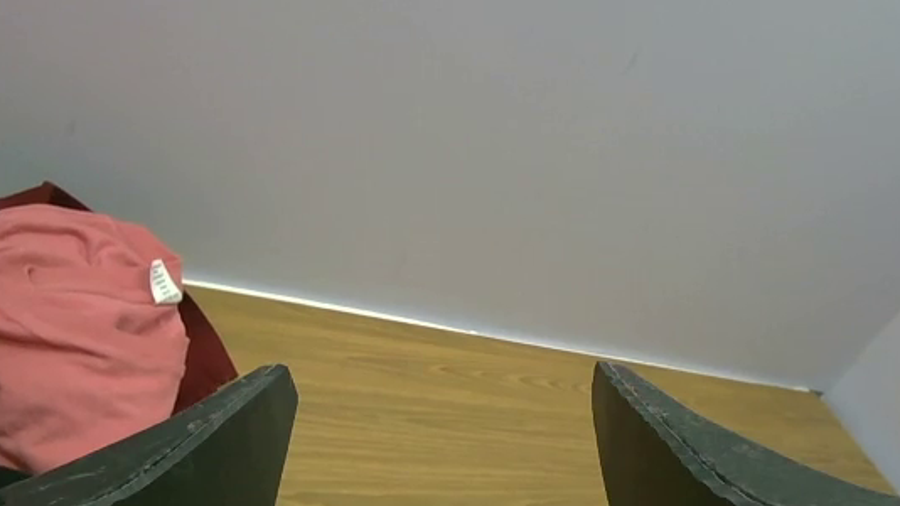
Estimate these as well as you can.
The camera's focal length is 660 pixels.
If the gripper were to line up with the pink shirt at (61, 338), would it shift left or right?
[A] right [B] left
=> [B] left
How much reach is still needed along the approach axis to get level with the pink shirt at (61, 338)?
[A] 28 inches [B] 13 inches [C] 3 inches [D] 6 inches
=> [D] 6 inches
